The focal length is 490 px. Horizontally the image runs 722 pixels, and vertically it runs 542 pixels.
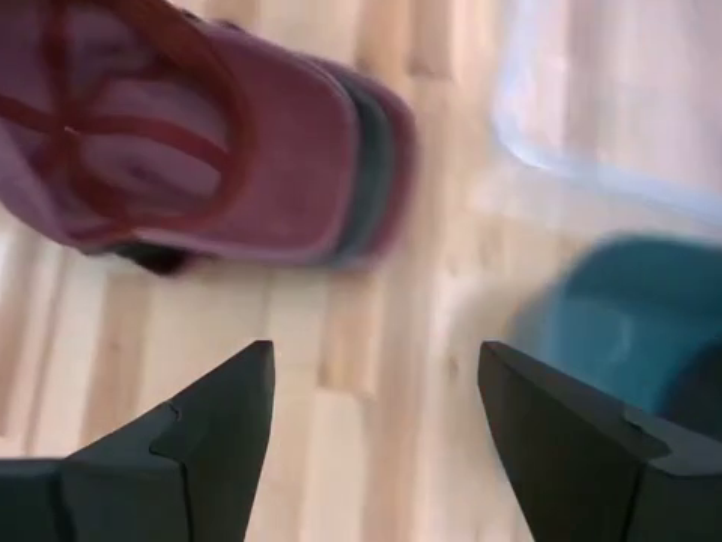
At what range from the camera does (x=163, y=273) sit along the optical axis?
347 mm

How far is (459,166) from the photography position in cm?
39.9

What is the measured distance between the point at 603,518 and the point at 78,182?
36.4 cm

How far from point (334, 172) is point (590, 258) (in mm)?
185

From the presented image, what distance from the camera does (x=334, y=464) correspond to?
36.2 centimetres

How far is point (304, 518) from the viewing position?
35.6cm

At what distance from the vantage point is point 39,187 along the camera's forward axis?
25.4 cm

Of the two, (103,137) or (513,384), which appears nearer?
(513,384)

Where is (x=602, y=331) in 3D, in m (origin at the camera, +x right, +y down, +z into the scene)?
(0.181, 0.046, 0.377)

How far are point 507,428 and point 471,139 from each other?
0.344 m

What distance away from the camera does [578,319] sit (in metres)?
0.377

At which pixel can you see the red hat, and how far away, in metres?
[149,143], 0.336 metres

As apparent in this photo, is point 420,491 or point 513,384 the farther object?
point 420,491

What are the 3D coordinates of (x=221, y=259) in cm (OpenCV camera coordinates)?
(-11.1, -0.9, 38.3)

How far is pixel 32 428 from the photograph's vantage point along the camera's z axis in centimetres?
35.9

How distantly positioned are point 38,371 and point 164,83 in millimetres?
244

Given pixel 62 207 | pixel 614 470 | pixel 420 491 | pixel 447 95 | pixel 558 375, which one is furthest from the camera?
pixel 447 95

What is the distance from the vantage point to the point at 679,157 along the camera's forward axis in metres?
0.403
